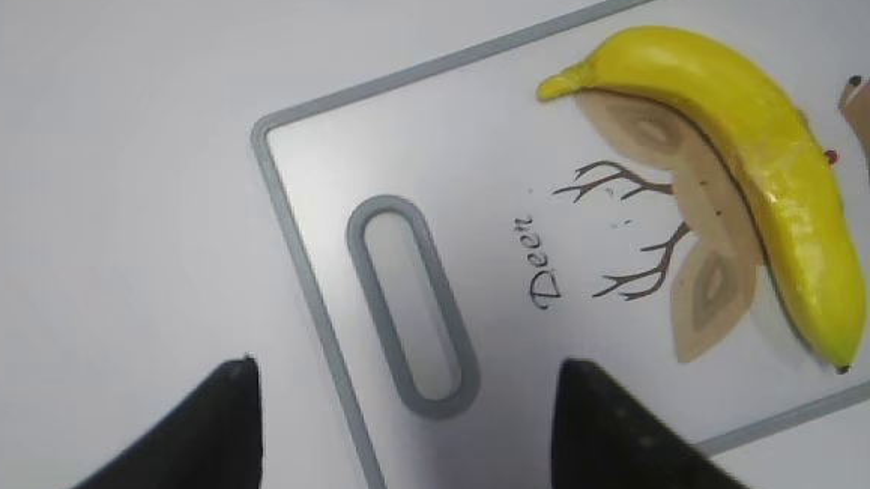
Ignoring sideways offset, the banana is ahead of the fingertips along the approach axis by 23.4 cm.
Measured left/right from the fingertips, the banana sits 12.4 cm right.
